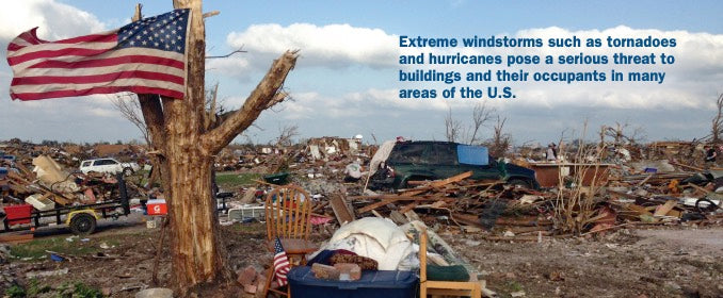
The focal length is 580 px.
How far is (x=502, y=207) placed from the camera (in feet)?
39.2

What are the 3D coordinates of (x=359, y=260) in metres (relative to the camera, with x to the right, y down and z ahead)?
(-0.02, 1.07, 5.60)

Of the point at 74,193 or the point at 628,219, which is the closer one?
the point at 628,219

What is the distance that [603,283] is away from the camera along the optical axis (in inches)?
297

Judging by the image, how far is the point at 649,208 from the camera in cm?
1300

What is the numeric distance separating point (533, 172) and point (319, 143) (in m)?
25.7

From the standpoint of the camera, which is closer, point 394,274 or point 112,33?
point 394,274

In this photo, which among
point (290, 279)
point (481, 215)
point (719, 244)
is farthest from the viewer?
point (481, 215)

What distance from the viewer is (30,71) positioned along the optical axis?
6.22 metres

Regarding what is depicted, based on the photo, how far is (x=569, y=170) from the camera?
63.2 feet

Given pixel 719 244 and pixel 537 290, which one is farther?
pixel 719 244

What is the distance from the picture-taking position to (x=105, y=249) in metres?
10.0

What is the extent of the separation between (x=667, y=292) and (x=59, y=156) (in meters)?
38.9

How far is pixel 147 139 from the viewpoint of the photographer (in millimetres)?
21672

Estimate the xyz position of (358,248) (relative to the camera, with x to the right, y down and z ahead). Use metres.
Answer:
(-0.03, 1.00, 5.87)

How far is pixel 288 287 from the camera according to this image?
571cm

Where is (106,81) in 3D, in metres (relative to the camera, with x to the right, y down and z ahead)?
(-2.76, -0.73, 6.29)

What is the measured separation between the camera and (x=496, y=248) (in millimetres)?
10039

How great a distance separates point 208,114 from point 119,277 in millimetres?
2706

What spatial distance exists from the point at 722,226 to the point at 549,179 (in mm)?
7049

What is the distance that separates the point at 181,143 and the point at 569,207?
294 inches

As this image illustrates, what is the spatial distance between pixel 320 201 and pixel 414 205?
92.2 inches

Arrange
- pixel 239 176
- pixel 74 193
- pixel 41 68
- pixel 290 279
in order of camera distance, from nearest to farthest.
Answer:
pixel 290 279 → pixel 41 68 → pixel 74 193 → pixel 239 176
